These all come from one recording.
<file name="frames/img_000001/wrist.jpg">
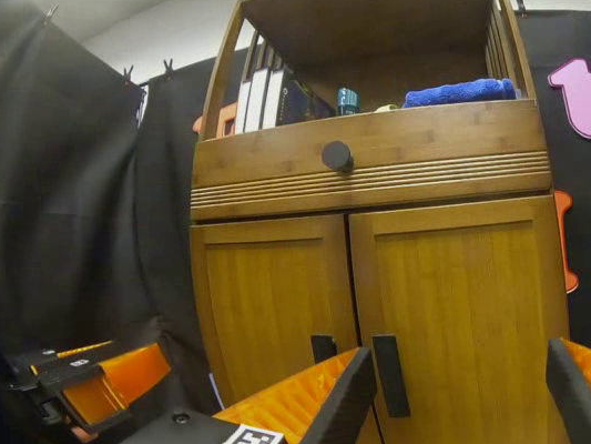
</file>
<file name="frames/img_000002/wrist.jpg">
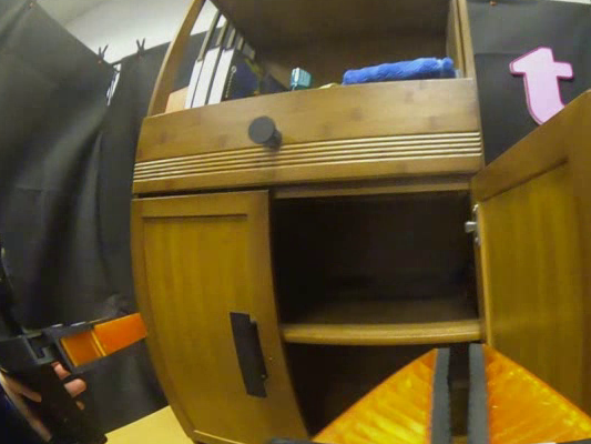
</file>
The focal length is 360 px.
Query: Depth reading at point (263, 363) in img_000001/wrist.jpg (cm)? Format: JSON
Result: {"estimate_cm": 52.3}
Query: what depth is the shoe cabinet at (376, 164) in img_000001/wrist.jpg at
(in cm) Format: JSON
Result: {"estimate_cm": 48.0}
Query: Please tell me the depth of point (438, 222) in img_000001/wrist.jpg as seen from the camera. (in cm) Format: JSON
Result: {"estimate_cm": 43.5}
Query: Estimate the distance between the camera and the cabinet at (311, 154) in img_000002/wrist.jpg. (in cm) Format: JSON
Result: {"estimate_cm": 48.2}
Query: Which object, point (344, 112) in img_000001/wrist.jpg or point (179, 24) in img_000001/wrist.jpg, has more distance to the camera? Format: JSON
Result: {"estimate": "point (179, 24) in img_000001/wrist.jpg"}
